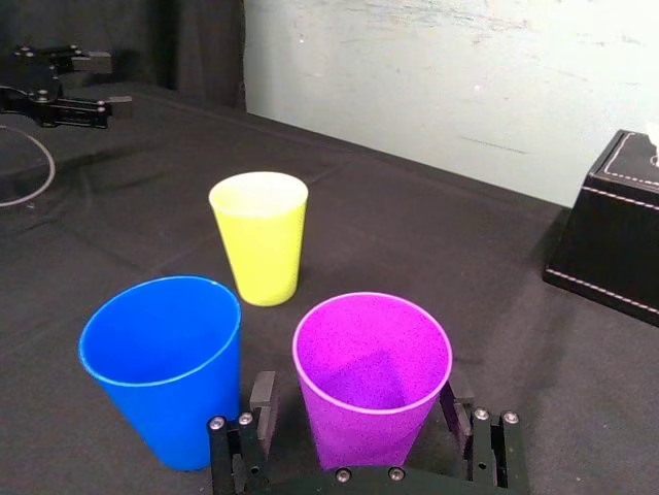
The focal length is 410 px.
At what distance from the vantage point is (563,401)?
0.780 feet

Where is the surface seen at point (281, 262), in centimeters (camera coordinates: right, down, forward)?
(-3.5, 0.6, 27.4)

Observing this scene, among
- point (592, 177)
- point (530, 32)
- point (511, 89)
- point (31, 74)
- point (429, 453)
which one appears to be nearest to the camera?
point (429, 453)

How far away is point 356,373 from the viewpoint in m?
0.213

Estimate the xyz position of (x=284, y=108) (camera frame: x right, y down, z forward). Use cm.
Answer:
(-11.8, -35.2, 98.2)

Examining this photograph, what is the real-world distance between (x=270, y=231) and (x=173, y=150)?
1.153 feet

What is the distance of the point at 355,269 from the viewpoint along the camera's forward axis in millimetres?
337

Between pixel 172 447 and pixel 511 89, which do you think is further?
pixel 511 89

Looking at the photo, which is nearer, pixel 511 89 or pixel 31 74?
pixel 31 74

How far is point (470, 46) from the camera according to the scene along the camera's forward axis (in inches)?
25.96

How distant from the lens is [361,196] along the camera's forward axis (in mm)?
440

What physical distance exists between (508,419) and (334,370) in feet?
0.286

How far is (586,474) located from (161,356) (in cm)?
22.5

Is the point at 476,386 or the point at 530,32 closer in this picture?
the point at 476,386

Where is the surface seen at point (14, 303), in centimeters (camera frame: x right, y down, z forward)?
(-23.3, 3.6, 29.4)

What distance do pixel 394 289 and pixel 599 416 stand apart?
15.1 cm

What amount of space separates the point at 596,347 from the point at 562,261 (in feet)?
0.227

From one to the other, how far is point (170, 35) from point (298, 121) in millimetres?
318

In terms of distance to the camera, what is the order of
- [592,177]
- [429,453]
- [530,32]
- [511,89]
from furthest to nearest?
[511,89], [530,32], [592,177], [429,453]

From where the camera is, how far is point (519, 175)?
2.294ft

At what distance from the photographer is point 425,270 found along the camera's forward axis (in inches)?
13.33

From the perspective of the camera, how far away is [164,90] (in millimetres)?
769

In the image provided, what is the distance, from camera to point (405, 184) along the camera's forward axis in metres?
0.468
